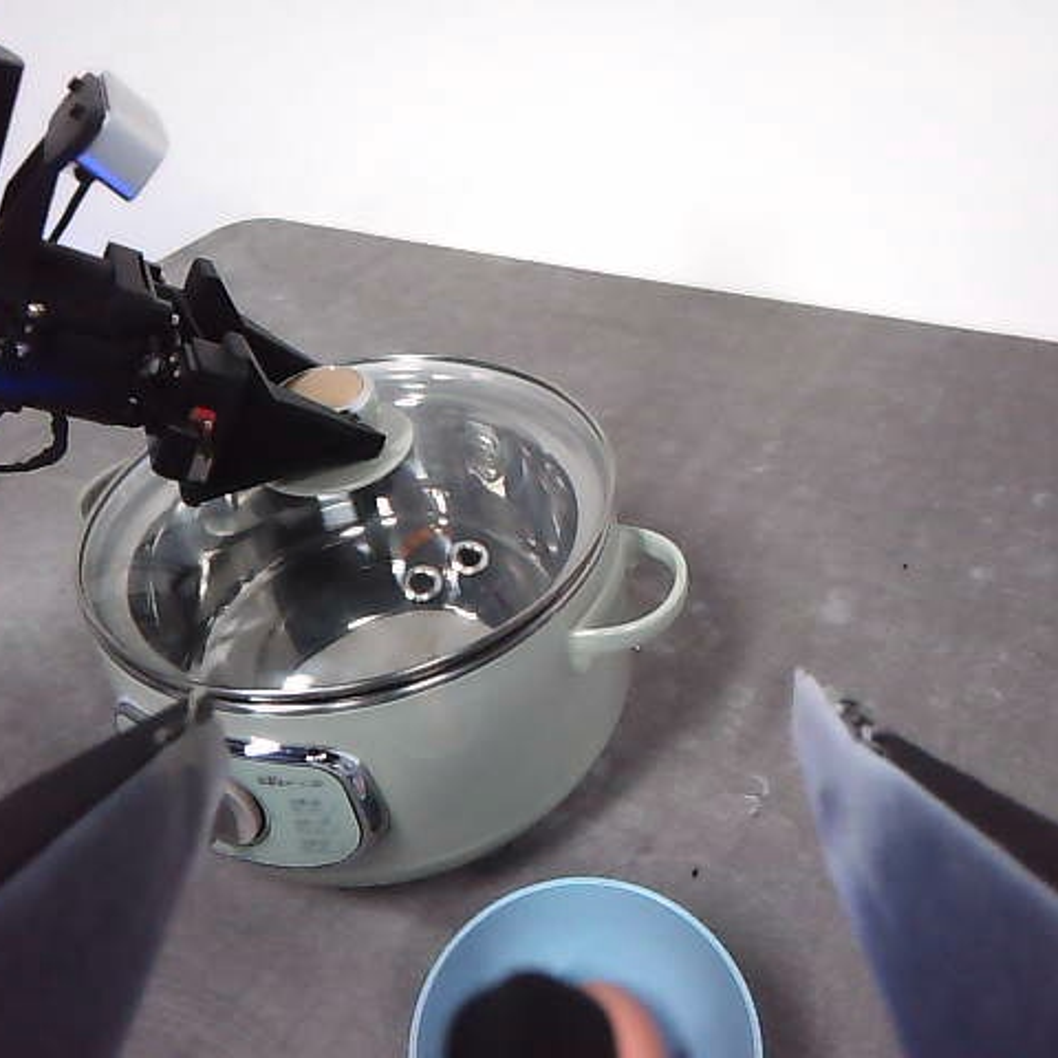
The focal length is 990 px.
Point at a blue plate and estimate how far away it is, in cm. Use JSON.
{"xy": [684, 937], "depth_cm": 37.2}
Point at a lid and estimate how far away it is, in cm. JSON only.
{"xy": [474, 494], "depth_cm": 52.5}
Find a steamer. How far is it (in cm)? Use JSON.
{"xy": [457, 759], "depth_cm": 38.6}
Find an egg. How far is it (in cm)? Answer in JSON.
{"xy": [620, 1023], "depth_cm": 37.8}
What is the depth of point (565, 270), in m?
0.92
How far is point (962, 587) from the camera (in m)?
0.56
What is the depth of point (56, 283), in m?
0.34
